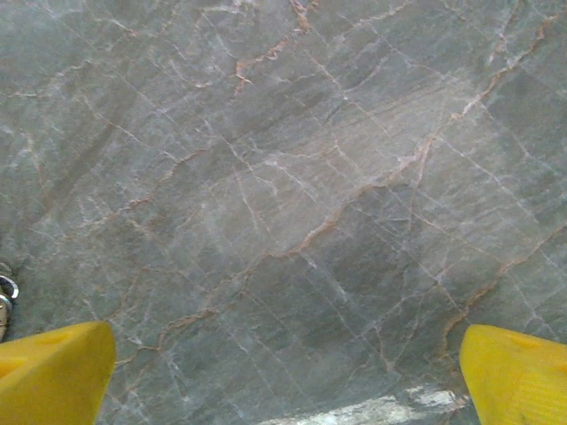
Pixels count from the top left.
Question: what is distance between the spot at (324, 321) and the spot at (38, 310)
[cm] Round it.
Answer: 13 cm

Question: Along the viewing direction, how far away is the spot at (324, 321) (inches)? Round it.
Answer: 5 in

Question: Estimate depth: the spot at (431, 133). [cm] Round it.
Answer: 12 cm

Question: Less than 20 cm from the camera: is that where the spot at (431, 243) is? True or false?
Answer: True

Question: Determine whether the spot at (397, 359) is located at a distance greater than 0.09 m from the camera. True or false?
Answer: True

